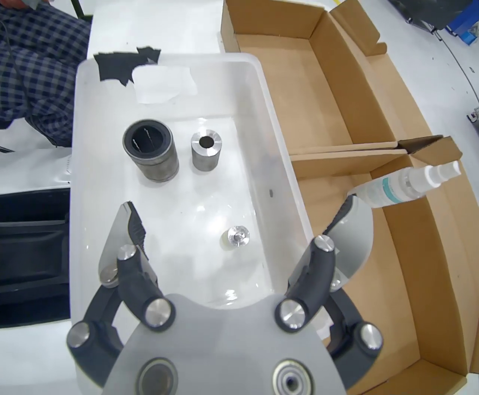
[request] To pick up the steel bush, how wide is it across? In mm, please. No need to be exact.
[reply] 36
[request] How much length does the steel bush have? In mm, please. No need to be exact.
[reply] 60
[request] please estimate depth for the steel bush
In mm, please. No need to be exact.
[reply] 219
